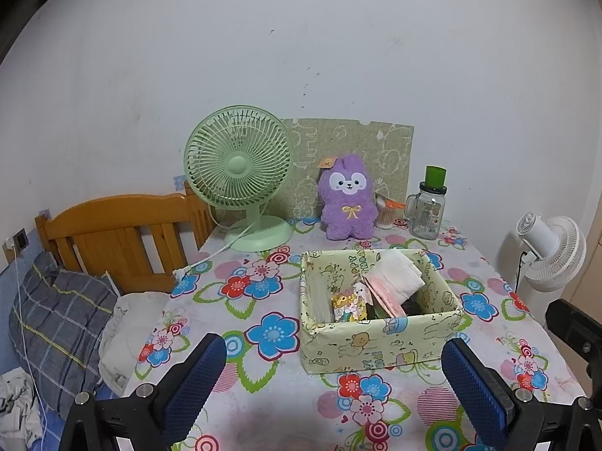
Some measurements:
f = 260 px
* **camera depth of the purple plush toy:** 24 inches
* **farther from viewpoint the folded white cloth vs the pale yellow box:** the folded white cloth
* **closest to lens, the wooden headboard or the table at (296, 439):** the table
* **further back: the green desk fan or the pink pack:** the green desk fan
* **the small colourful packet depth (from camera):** 13 inches
